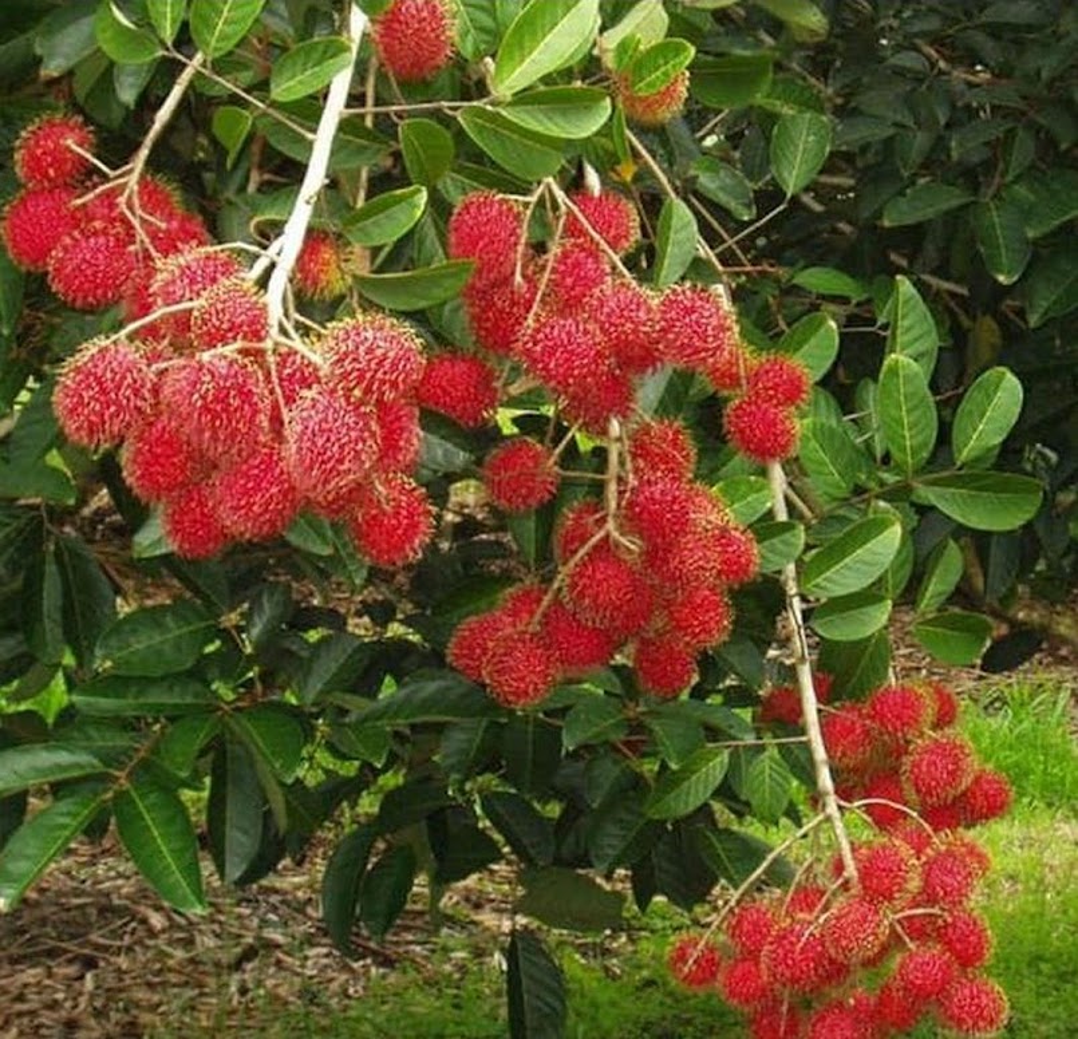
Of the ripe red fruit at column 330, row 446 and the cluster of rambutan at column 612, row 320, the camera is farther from the cluster of rambutan.
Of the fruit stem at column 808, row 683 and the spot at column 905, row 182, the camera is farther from the spot at column 905, row 182.
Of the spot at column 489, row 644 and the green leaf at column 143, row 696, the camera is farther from the green leaf at column 143, row 696.
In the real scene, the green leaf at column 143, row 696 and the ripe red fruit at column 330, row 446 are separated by 0.75 metres, point to point.
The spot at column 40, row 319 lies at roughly 2.16 metres from the camera.
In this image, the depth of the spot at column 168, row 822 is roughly 1.95 metres.
